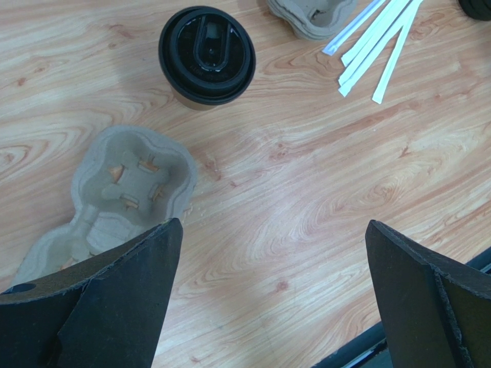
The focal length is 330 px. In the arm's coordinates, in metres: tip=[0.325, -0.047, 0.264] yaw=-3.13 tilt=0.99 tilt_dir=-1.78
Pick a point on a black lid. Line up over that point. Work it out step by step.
Black lid: at (205, 45)
Spot straight below the gripper: (206, 219)
Offset right in the image ≈ -0.018 m
Offset up in the image ≈ 0.156 m
Image right, in the arm's axes = (cos(yaw), sin(yaw)) = (cos(-3.13), sin(-3.13)) = (-1.000, -0.012)
Image up, in the arm's axes = (-sin(yaw), cos(yaw)) = (0.012, -1.000)
Move = offset right × image right + offset up × image up = -0.018 × (-1.000, -0.012) + 0.156 × (0.012, -1.000) = (0.020, -0.156) m
Goal = tip + move = (0.325, -0.047) + (0.020, -0.156) = (0.345, -0.203) m
Length of the move = √(0.020² + (-0.156)²) = 0.157 m
Already lined up (within 0.02 m)? 0.157 ≥ 0.02, so no
